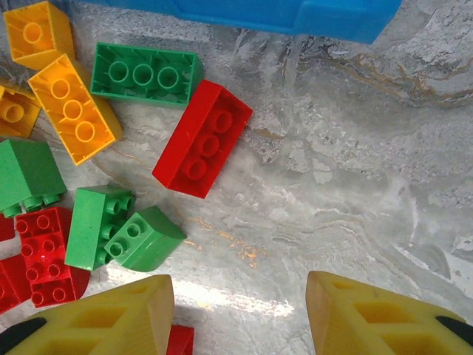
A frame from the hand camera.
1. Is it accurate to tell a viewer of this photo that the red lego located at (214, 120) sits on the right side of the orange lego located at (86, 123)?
yes
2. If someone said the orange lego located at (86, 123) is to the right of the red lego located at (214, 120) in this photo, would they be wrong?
yes
